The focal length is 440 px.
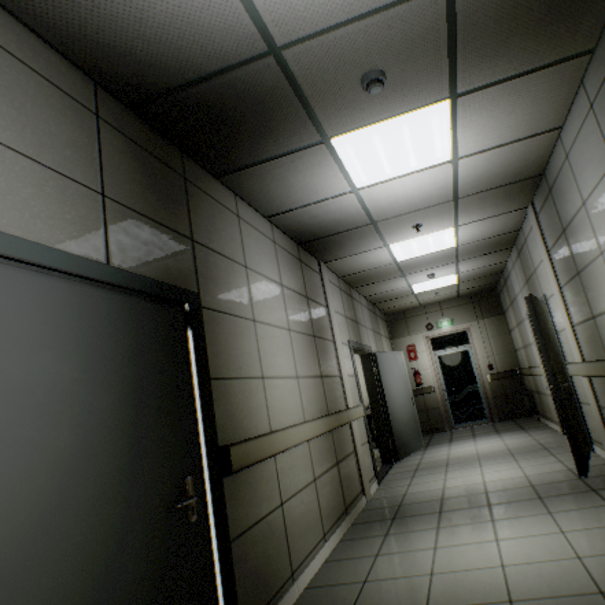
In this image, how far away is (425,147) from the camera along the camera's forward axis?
3.75 metres

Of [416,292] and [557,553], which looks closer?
[557,553]

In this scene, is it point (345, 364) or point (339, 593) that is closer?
point (339, 593)

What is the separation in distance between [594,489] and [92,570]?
4.40m

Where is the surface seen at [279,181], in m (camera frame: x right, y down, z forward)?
(-0.20, -1.09, 3.95)

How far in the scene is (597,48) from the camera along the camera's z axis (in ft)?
9.21

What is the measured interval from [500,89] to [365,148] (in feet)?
3.64

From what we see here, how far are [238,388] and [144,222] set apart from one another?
52.2 inches

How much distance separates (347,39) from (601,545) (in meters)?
3.72

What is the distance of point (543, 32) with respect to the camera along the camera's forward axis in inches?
103

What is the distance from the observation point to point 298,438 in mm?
3956

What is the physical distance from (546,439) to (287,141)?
664cm

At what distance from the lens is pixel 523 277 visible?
287 inches

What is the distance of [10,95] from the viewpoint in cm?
200

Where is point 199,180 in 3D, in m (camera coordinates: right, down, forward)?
(-0.79, -0.96, 3.48)

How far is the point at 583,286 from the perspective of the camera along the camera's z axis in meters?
4.34

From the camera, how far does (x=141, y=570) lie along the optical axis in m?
2.05

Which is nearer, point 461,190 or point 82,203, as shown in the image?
point 82,203

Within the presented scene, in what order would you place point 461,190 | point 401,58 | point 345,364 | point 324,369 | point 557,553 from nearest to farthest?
1. point 401,58
2. point 557,553
3. point 461,190
4. point 324,369
5. point 345,364

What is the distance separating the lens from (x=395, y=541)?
3.99 metres

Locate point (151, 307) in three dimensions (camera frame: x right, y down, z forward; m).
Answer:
(-0.83, 0.03, 2.54)

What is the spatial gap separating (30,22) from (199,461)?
238 cm

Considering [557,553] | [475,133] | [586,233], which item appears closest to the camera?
[557,553]
